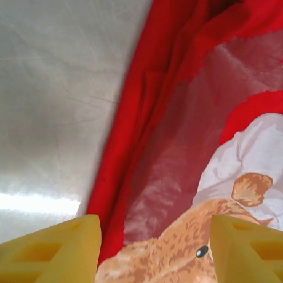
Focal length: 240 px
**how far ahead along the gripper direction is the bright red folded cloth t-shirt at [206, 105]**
Still 0.043 meters.

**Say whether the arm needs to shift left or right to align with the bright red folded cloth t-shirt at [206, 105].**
Confirmed: right.

